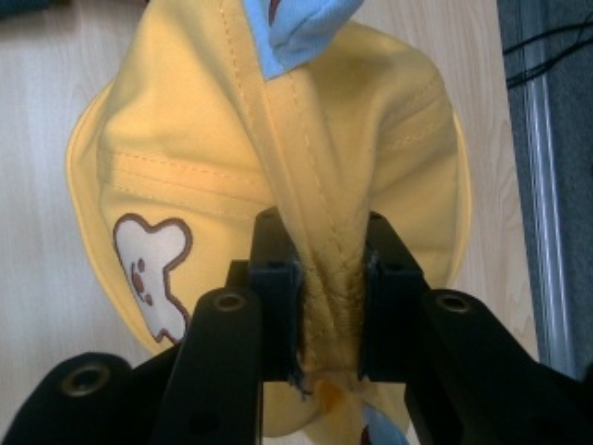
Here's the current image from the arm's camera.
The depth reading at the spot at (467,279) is four hundred seventy-four millimetres.
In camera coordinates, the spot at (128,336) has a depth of three hundred seventy-nine millimetres.
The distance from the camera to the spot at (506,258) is four hundred eighty-eight millimetres.
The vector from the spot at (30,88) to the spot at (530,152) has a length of one thousand three hundred fifteen millimetres.
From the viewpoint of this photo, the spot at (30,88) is three hundred sixty-one millimetres away.
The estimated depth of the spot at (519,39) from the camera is one thousand two hundred fifty-two millimetres.
